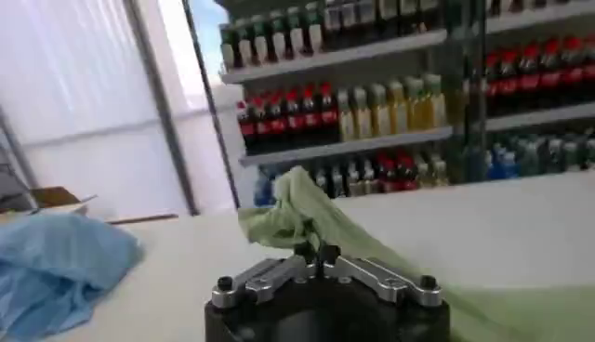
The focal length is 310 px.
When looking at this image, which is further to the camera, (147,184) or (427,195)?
(147,184)

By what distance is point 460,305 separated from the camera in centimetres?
32.4

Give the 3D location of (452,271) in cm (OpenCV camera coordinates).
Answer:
(19.2, 12.0, 38.0)

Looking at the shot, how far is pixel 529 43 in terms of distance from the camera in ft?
4.33

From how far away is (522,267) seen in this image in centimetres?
36.5

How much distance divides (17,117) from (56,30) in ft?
2.30

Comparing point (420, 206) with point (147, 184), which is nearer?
point (420, 206)

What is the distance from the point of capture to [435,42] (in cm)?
113.7

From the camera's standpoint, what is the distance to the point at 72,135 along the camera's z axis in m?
2.09

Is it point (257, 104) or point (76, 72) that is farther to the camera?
point (76, 72)

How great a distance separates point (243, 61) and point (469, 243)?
1.12m

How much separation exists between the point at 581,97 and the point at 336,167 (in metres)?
0.98

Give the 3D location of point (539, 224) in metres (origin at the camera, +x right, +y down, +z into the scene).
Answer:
(0.343, 0.070, 0.432)

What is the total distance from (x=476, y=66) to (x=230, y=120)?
4.157 ft

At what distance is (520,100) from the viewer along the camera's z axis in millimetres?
1190

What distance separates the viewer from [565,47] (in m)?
1.13

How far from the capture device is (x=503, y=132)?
55.31 inches

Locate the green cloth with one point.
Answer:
(307, 209)
